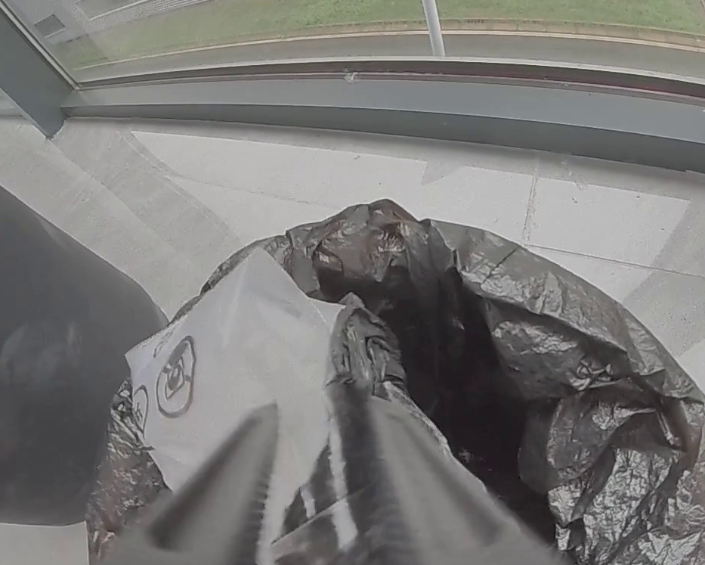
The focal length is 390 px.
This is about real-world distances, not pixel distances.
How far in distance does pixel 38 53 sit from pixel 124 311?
3.046 ft

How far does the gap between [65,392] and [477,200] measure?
0.43 metres

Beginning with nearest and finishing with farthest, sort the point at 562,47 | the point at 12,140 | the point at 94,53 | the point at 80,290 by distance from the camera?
1. the point at 80,290
2. the point at 562,47
3. the point at 94,53
4. the point at 12,140

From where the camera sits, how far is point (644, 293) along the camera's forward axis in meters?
0.33

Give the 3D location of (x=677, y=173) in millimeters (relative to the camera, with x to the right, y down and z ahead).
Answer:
(365, -102, 357)

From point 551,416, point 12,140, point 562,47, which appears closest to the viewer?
point 551,416

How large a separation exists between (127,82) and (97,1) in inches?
8.76

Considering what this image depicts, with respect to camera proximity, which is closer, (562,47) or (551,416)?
(551,416)

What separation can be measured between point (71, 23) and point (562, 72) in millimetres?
950

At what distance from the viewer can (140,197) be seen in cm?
60.8

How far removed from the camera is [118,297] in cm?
35.1

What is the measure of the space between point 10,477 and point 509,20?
0.64 meters

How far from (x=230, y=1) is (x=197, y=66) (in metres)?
0.20

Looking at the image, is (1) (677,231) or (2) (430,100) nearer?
(1) (677,231)

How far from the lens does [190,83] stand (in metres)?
0.64

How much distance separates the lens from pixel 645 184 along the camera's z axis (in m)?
0.37

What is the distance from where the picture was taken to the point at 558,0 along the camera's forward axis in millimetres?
321

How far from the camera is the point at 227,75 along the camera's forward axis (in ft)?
1.97

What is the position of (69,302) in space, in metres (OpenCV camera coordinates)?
(-0.229, 0.026, 0.278)

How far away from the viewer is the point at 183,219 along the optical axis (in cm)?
55.0

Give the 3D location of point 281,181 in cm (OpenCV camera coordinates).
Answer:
(-9.8, -13.7, 52.3)

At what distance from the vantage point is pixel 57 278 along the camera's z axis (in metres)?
0.27

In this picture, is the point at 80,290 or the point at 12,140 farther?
the point at 12,140
